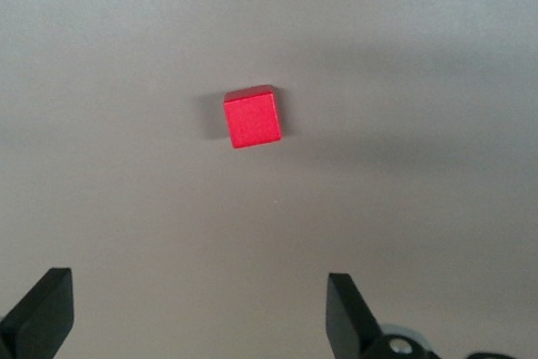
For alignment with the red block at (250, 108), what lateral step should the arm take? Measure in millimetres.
right: 32
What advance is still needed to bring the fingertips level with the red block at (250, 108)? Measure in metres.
0.266
